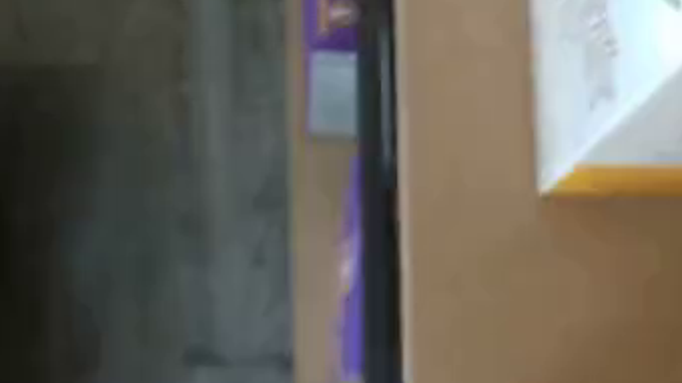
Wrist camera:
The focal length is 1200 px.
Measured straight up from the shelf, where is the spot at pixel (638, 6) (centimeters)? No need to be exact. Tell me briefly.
Measured up from the shelf, the spot at pixel (638, 6) is at 7 centimeters.
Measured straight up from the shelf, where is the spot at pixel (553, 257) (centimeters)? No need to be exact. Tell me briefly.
Relative to the shelf, the height of the spot at pixel (553, 257) is 0 centimeters.
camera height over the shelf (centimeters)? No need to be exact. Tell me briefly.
The lens's height over the shelf is 25 centimeters.
